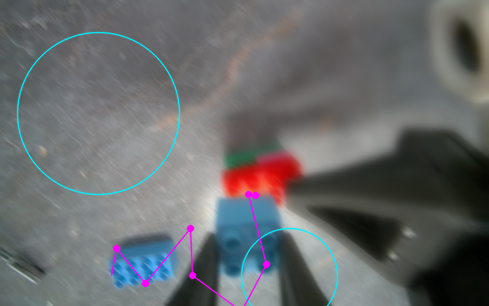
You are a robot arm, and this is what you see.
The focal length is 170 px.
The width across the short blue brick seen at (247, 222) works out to 3 cm.
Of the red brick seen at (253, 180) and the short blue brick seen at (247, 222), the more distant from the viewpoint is the red brick.
